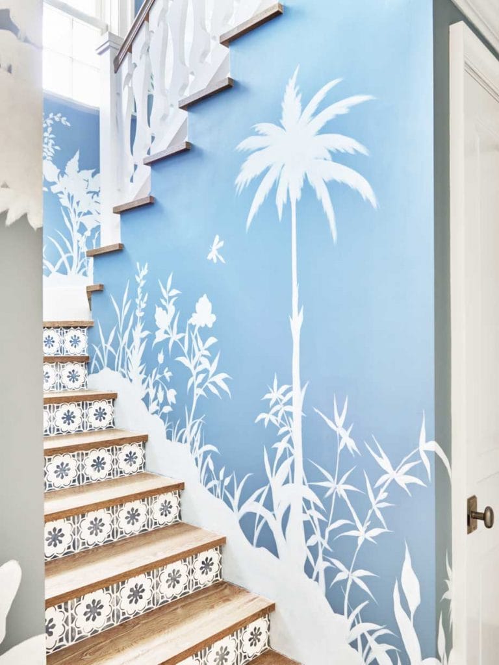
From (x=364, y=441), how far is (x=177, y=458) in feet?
3.06

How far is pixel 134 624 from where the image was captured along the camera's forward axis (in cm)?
163

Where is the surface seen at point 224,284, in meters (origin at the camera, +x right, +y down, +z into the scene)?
(-0.10, -0.18, 1.93)

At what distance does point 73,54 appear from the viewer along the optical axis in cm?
383

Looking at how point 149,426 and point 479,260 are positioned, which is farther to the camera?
point 149,426

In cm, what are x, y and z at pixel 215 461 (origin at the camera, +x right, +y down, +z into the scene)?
(-13, 50, 197)

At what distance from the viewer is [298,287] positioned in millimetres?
1681

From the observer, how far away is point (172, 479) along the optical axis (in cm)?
213

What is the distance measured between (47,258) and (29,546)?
303 centimetres

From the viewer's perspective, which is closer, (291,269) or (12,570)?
(12,570)

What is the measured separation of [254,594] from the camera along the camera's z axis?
71.2 inches

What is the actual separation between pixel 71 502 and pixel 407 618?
1160 millimetres

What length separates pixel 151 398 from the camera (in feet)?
7.42

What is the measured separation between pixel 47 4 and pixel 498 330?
12.8ft

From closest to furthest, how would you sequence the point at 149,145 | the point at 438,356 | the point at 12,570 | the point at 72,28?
1. the point at 12,570
2. the point at 438,356
3. the point at 149,145
4. the point at 72,28

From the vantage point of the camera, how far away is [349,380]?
60.5 inches

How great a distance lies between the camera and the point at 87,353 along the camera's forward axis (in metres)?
2.63

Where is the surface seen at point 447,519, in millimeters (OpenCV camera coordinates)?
(552, 521, 1406)

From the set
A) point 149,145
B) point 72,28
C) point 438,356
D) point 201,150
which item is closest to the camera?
point 438,356

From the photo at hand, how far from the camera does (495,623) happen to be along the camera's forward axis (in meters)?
1.69

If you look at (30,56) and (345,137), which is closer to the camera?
(30,56)

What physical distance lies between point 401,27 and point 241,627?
188 centimetres

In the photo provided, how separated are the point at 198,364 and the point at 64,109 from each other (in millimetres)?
2614
